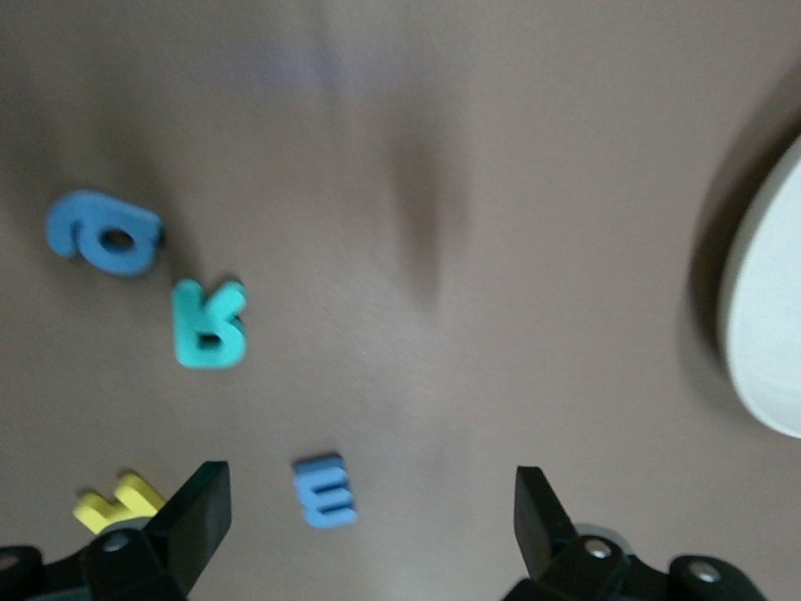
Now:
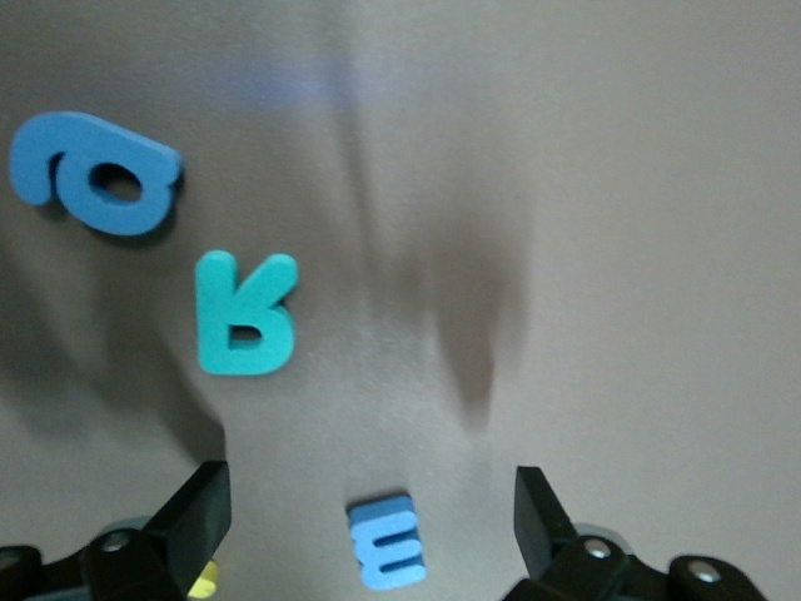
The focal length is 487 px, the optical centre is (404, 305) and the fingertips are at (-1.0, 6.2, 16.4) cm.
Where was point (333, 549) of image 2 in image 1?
[282, 495]
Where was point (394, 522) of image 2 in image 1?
[330, 477]
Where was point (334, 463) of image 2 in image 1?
[281, 431]
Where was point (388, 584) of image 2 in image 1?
[326, 523]
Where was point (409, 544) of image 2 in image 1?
[342, 493]
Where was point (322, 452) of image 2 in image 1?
[272, 422]
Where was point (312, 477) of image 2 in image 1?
[264, 442]
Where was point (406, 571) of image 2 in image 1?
[339, 514]
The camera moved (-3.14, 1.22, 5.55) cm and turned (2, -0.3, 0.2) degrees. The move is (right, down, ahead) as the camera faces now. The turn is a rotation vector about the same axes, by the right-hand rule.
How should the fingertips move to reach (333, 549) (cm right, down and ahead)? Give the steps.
In image 1: (282, 495)
Lens distortion: small
Without the rotation = (282, 495) rotated by (-2, 0.3, -0.2) degrees = (284, 515)
Disparity in x = 284 - 333 = -49 px
Pixels from centre = 284 - 404 = -120 px
Depth = (focal length * move right - pixels from centre * move ahead) / disparity = (487 * (-3.14) - (-120) * 5.55) / (-49) = (-1529.18 - (-666)) / (-49) = -863.18 / (-49) = 17.6 cm
Right of the camera = (x - centre x) * depth / focal length = (333 - 404) * 17.6 / 487 = -2.6 cm
Down from the camera = (y - centre y) * depth / focal length = (549 - 305) * 17.6 / 487 = 8.8 cm
Offset = (right, down, depth) - fingertips = (-2.6, 8.8, 17.6) - (-1.0, 6.2, 16.4) = (-1.6, 2.6, 1.2) cm
Between the fingers? no
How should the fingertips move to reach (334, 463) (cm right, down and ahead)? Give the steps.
In image 1: (281, 431)
Lens distortion: small
Without the rotation = (281, 431) rotated by (-2, 0.3, -0.2) degrees = (283, 450)
Disparity in x = 283 - 334 = -51 px
Pixels from centre = 283 - 404 = -121 px
Depth = (focal length * move right - pixels from centre * move ahead) / disparity = (487 * (-3.14) - (-121) * 5.55) / (-51) = (-1529.18 - (-671.55)) / (-51) = -857.63 / (-51) = 16.8 cm
Right of the camera = (x - centre x) * depth / focal length = (334 - 404) * 16.8 / 487 = -2.4 cm
Down from the camera = (y - centre y) * depth / focal length = (463 - 305) * 16.8 / 487 = 5.5 cm
Offset = (right, down, depth) - fingertips = (-2.4, 5.5, 16.8) - (-1.0, 6.2, 16.4) = (-1.4, -0.7, 0.4) cm
Between the fingers? yes
